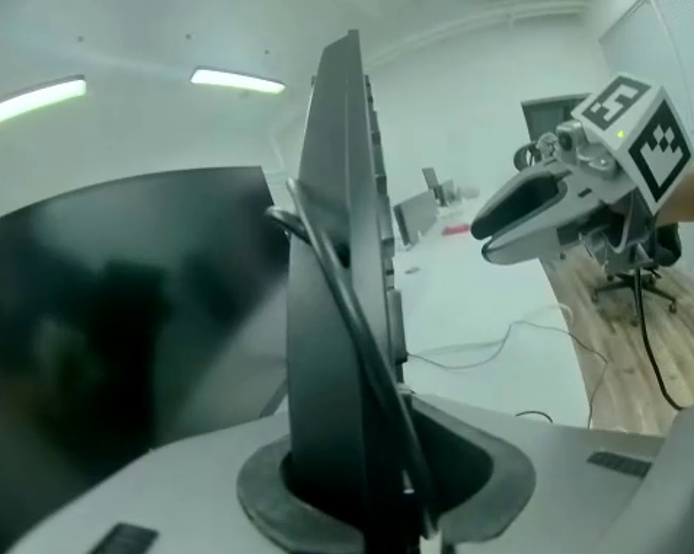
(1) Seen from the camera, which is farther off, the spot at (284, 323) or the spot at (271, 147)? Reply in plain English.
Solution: That would be the spot at (271, 147).
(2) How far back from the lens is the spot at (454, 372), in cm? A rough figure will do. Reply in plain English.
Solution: Approximately 35 centimetres.
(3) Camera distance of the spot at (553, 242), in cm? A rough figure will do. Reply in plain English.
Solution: Its depth is about 11 centimetres.
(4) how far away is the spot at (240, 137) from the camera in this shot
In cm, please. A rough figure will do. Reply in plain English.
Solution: It's roughly 318 centimetres from the lens.
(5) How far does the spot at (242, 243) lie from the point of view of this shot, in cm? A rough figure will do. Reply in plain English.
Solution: Estimated at 33 centimetres.
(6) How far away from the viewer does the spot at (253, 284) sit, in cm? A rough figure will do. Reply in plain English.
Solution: Maybe 34 centimetres.
